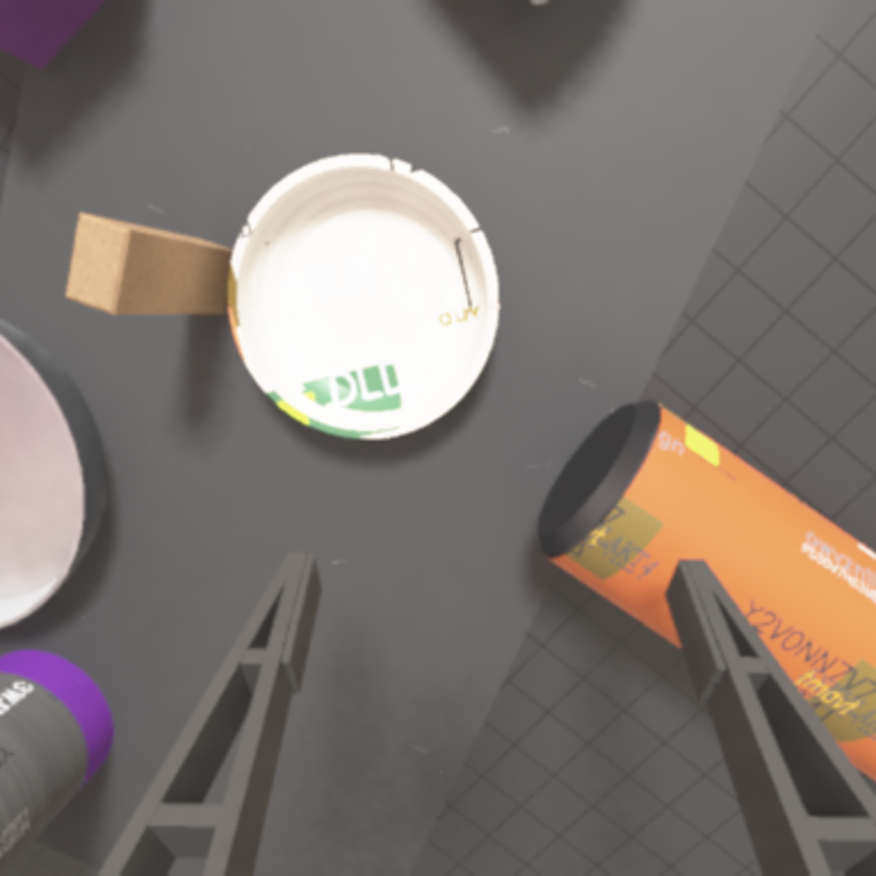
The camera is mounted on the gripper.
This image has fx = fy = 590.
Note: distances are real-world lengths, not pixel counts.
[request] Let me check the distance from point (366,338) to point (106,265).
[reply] 7.6 cm.
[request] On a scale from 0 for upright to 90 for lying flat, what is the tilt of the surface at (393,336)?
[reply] 90°.
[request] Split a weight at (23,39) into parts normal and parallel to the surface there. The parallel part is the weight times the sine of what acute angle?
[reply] 90°.
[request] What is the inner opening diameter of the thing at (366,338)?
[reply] 7.6 cm.
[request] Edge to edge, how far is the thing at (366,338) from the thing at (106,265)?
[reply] 0.6 cm.
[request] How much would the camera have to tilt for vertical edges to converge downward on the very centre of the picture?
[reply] 14°.
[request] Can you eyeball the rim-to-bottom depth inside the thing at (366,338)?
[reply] 1.5 cm.
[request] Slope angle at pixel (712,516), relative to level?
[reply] 27°.
